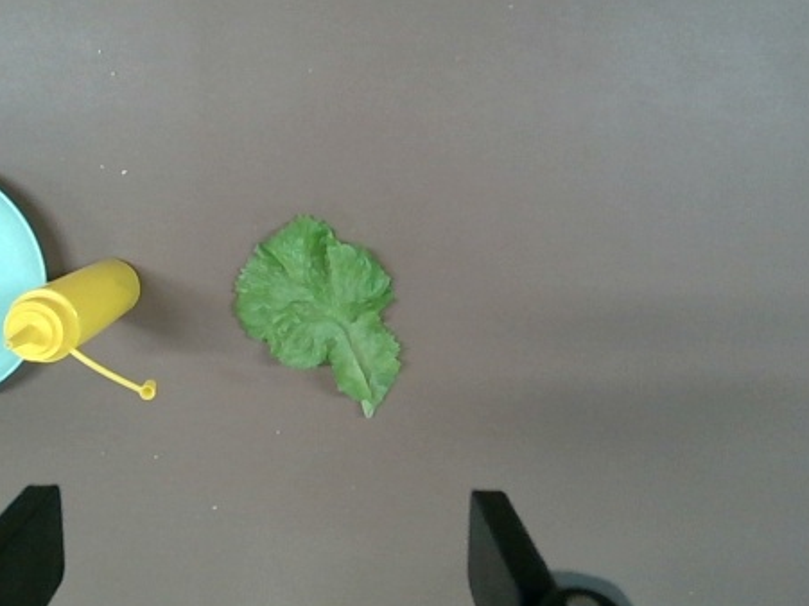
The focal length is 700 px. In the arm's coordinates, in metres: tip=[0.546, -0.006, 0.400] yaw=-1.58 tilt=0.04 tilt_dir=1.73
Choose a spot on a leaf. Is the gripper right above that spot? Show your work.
Leaf: at (311, 291)
Spot straight below the gripper: (319, 269)
Offset right in the image ≈ -0.007 m
Offset up in the image ≈ -0.018 m
Image right, in the arm's axes = (cos(yaw), sin(yaw)) = (cos(-1.58), sin(-1.58)) = (-0.009, -1.000)
Image up, in the arm's axes = (-sin(yaw), cos(yaw)) = (1.000, -0.009)
Move = offset right × image right + offset up × image up = -0.007 × (-0.009, -1.000) + (-0.018) × (1.000, -0.009) = (-0.018, 0.007) m
Target = tip + move = (0.546, -0.006) + (-0.018, 0.007) = (0.528, 0.001) m
Length of the move = √((-0.018)² + 0.007²) = 0.019 m
Lined up (within 0.02 m)? 0.019 < 0.02, so yes
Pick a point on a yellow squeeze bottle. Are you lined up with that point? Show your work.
Yellow squeeze bottle: at (60, 314)
Spot straight below the gripper: (319, 269)
Offset right in the image ≈ -0.152 m
Offset up in the image ≈ -0.006 m
Image right, in the arm's axes = (cos(yaw), sin(yaw)) = (cos(-1.58), sin(-1.58)) = (-0.009, -1.000)
Image up, in the arm's axes = (-sin(yaw), cos(yaw)) = (1.000, -0.009)
Move = offset right × image right + offset up × image up = -0.152 × (-0.009, -1.000) + (-0.006) × (1.000, -0.009) = (-0.005, 0.152) m
Target = tip + move = (0.546, -0.006) + (-0.005, 0.152) = (0.541, 0.146) m
Length of the move = √((-0.005)² + 0.152²) = 0.152 m
Lined up (within 0.02 m)? 0.152 ≥ 0.02, so no
